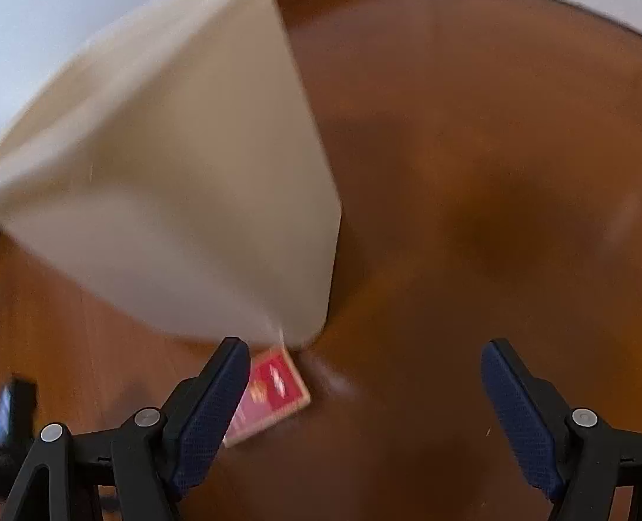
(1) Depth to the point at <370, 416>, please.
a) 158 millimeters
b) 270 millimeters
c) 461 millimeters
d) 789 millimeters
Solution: b)
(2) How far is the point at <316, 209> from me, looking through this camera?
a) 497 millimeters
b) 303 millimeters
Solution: b)
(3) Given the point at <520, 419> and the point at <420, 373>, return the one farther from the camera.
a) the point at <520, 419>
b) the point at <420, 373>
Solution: b)
